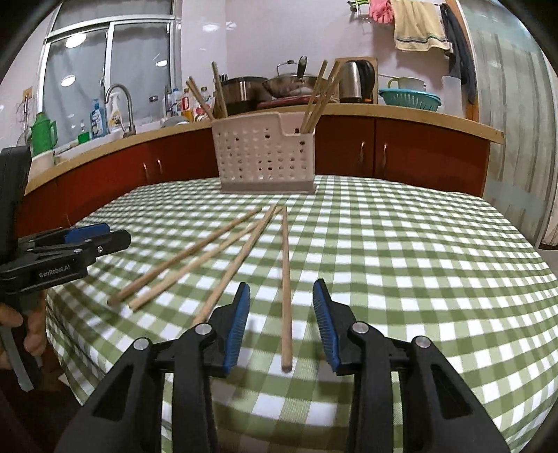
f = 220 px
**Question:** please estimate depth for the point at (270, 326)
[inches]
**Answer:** Depth: 5.5in.

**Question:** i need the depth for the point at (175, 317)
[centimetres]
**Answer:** The camera is 14.7cm from the point at (175, 317).

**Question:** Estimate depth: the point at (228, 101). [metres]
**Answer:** That's 0.953m.

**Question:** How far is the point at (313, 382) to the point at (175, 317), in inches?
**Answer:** approx 4.5in

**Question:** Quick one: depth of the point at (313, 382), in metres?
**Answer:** Estimated at 0.100m.

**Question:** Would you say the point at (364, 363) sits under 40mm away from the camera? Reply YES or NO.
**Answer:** NO

